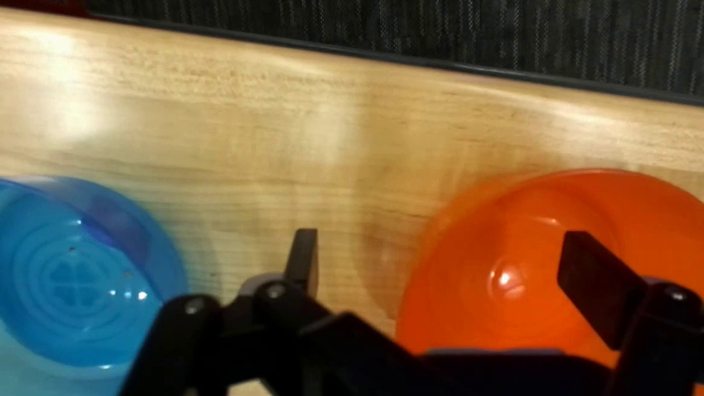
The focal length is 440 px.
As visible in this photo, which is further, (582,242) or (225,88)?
(225,88)

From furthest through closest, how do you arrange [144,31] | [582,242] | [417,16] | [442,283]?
[417,16] > [442,283] > [144,31] > [582,242]

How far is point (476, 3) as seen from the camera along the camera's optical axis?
3.394 ft

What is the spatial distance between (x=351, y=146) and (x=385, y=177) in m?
0.019

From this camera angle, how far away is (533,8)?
3.443 ft

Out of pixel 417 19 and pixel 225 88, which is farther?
pixel 417 19

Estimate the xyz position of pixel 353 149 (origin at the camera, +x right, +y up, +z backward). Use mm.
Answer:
(1, 20, -179)

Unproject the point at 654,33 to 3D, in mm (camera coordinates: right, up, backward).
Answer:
(748, 409, -1090)

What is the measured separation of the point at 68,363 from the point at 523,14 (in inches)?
44.36

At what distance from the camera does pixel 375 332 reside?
9.1cm

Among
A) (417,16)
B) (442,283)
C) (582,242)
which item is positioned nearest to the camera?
(582,242)

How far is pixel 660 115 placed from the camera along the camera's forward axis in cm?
17.5

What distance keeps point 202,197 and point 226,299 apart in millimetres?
48

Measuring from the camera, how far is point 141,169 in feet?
0.599

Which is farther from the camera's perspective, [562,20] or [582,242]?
[562,20]

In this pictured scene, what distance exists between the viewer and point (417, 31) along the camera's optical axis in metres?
1.039

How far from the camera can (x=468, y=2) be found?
1.031 metres

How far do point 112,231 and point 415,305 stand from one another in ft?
0.374

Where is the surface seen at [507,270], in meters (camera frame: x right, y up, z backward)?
(0.068, -0.032, -0.193)

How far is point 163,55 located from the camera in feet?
0.557

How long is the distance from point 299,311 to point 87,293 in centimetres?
13.7

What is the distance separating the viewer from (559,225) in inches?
7.31

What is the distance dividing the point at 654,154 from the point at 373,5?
37.08 inches
